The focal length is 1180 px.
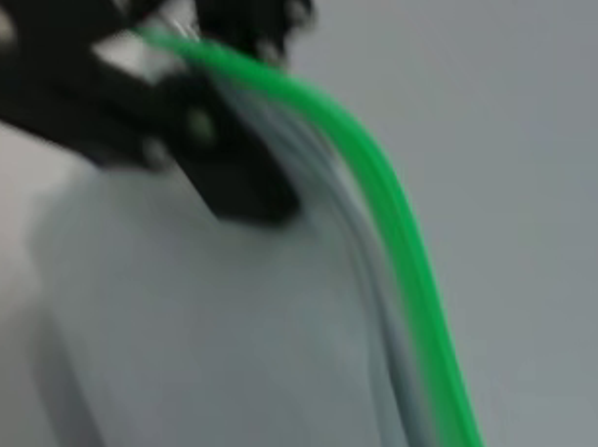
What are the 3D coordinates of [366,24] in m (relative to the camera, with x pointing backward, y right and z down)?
(-0.445, 0.025, -0.075)

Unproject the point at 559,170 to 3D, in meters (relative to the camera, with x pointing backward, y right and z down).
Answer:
(-0.389, 0.085, -0.017)

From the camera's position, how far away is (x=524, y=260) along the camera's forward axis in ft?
1.25

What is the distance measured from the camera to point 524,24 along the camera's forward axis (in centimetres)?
41.0

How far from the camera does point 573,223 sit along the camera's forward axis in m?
0.38

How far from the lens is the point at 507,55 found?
410mm

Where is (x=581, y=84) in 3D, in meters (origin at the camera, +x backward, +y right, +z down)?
(-0.393, 0.093, -0.046)

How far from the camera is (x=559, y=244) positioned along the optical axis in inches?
14.90

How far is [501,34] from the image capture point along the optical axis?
0.41 m

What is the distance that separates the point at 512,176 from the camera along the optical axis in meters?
0.40

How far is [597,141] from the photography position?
15.19 inches

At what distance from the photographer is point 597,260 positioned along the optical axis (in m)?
0.37
